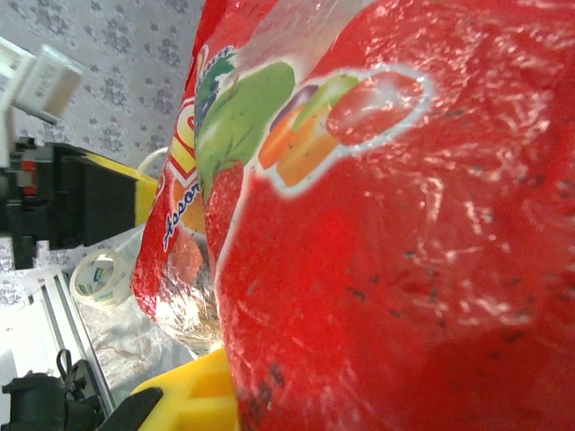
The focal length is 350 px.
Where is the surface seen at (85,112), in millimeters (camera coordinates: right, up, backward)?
(-335, 171, -574)

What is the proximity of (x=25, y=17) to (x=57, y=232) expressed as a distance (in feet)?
1.354

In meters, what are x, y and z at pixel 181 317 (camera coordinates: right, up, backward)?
(-0.034, -0.032, -0.110)

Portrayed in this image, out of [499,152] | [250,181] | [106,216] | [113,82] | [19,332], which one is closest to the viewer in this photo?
[499,152]

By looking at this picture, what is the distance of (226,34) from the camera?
0.099m

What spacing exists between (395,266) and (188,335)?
8.7cm

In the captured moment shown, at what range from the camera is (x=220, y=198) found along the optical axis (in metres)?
0.072

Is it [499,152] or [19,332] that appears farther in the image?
[19,332]

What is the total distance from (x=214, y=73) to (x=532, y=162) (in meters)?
0.077

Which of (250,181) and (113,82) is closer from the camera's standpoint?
(250,181)

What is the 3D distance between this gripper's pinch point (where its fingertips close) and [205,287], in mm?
31

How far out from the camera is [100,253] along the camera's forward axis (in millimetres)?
643

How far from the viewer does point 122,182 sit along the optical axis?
0.791 feet

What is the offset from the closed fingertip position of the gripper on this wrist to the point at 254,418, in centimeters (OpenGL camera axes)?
(-0.6, 0.4, 3.9)

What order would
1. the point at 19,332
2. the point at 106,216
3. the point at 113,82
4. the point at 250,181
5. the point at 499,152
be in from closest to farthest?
the point at 499,152 < the point at 250,181 < the point at 106,216 < the point at 113,82 < the point at 19,332

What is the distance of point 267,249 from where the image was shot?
0.060 meters

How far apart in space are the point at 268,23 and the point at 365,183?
55mm

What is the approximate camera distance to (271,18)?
84mm

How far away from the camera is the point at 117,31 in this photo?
538 millimetres

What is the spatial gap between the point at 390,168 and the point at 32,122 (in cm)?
64.8

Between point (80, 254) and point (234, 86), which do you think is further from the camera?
point (80, 254)

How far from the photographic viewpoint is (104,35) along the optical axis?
530mm

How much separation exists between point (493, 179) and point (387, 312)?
0.073 feet

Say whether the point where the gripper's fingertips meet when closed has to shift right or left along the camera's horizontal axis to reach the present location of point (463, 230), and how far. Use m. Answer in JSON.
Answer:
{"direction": "right", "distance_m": 0.021}

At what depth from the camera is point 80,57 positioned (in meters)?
0.527

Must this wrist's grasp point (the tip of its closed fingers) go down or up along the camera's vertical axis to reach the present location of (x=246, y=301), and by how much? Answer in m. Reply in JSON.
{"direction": "up", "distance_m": 0.021}

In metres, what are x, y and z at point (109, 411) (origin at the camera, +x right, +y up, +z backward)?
(-0.268, -0.293, -0.519)
